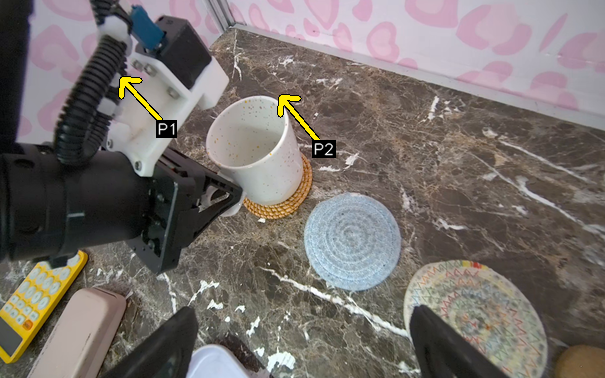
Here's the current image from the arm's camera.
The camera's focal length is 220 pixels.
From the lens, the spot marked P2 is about 383 millimeters away.
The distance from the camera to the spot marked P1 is 125 millimeters.
